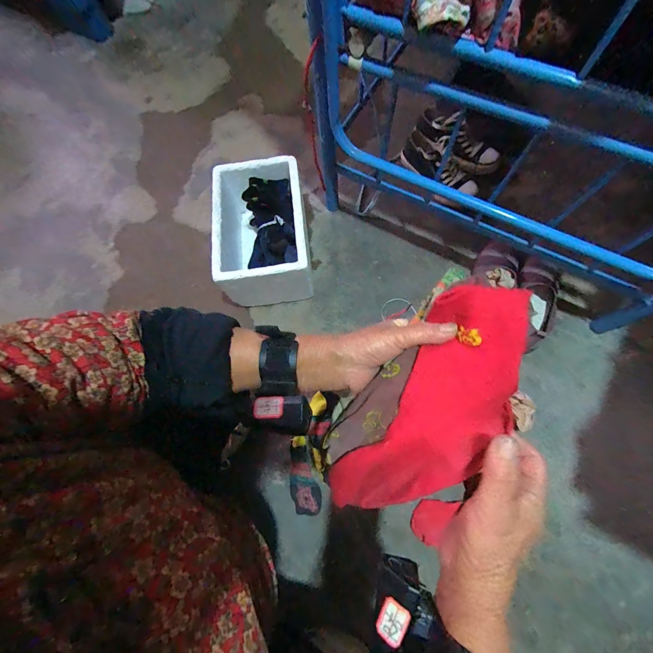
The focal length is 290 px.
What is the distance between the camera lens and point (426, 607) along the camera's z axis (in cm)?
22.4

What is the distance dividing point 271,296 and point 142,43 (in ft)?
3.697

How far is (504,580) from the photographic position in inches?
7.69

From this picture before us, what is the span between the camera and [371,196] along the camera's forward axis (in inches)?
28.91

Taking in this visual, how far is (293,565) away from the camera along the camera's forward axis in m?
0.543

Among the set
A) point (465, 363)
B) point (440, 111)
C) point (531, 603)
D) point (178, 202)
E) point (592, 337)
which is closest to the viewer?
point (465, 363)

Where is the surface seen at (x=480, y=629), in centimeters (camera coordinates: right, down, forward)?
(10.1, 19.8, 19.2)

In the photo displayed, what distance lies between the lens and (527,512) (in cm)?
20.9

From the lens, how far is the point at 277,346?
10.99 inches

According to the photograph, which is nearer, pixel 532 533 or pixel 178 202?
pixel 532 533

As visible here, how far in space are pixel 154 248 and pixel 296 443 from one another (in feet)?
2.072

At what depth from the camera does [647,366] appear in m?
0.600

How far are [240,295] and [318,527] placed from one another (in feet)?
1.564

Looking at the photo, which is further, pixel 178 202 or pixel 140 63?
pixel 140 63

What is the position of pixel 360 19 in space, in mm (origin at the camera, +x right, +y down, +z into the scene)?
(45, -411, 395)

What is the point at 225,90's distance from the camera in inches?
40.19

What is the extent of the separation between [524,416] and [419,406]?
40.9cm

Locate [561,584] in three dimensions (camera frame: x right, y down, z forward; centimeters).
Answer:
(40.4, 44.5, 50.8)

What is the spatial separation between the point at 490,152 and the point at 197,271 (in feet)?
2.661

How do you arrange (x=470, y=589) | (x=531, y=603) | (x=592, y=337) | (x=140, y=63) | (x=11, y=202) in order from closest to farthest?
(x=470, y=589) → (x=531, y=603) → (x=592, y=337) → (x=11, y=202) → (x=140, y=63)

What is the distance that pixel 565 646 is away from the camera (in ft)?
1.585

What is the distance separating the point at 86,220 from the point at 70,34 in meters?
0.911
